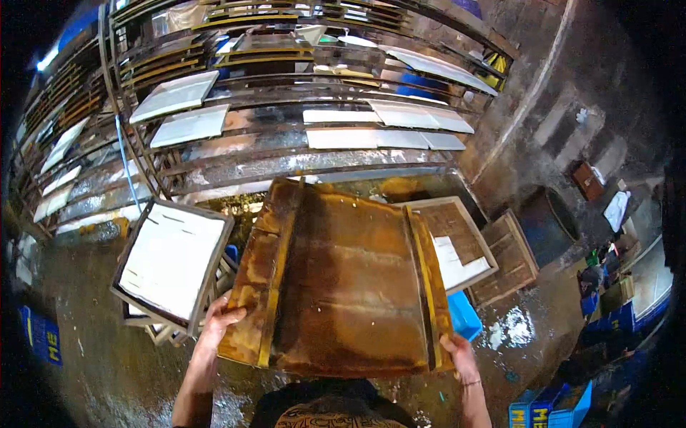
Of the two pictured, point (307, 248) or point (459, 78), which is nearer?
point (307, 248)

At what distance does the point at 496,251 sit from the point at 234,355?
1.764 meters

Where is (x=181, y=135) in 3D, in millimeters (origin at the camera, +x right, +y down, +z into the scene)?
(-1006, -505, 1039)

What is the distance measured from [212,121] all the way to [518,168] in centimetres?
263.2

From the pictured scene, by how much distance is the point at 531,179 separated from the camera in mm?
1522

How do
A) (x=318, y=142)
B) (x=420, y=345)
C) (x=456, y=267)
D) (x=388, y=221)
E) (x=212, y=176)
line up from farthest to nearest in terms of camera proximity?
(x=212, y=176)
(x=318, y=142)
(x=456, y=267)
(x=388, y=221)
(x=420, y=345)

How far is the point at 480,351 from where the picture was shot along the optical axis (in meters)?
1.246

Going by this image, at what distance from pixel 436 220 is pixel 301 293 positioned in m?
1.078

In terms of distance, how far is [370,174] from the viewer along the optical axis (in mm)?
2223

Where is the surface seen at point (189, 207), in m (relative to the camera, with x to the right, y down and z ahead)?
(-0.840, -0.046, 0.999)

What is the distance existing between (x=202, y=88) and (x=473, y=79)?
6.200 ft

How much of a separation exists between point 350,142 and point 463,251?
43.45 inches

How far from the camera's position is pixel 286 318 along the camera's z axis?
37.2 cm

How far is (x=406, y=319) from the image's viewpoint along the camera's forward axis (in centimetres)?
43.1

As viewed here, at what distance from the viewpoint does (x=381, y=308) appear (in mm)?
438

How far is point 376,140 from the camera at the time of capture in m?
1.691

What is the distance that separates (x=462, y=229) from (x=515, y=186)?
122.2 centimetres

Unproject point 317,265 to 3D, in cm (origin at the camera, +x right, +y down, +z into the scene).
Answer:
(-5.2, 10.6, 46.7)

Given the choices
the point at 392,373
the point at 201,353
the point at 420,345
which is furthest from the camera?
the point at 420,345

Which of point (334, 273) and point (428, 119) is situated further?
point (428, 119)

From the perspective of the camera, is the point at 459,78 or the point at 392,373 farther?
the point at 459,78

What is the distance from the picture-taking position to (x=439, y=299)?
496 mm

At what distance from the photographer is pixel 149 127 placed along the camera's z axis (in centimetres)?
105.1
